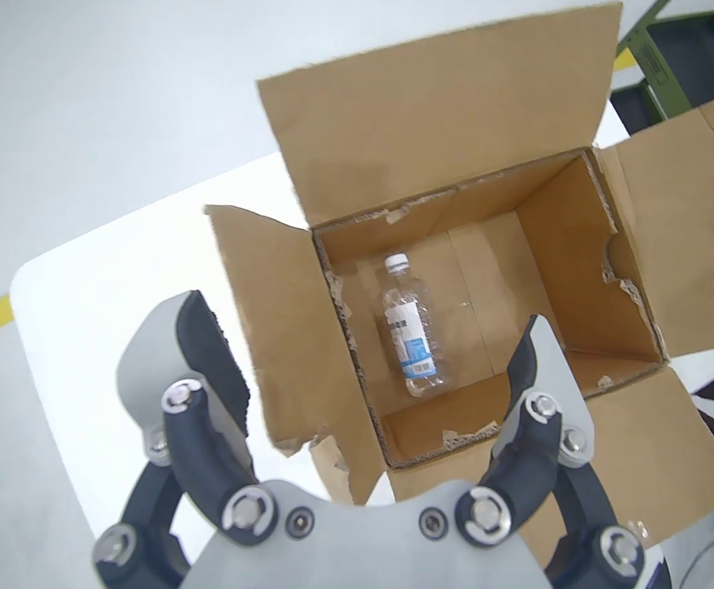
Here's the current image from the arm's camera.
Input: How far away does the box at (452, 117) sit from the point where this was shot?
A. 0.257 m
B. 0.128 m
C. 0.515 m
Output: A
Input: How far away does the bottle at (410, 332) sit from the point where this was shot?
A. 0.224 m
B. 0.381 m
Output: B
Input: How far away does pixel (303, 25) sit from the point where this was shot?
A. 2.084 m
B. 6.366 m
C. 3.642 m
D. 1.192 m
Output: D
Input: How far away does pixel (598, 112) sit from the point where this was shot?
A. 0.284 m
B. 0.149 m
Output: A
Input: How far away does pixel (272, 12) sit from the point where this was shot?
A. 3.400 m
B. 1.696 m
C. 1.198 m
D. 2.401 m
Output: C
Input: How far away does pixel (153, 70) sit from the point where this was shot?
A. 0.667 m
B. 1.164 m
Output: B
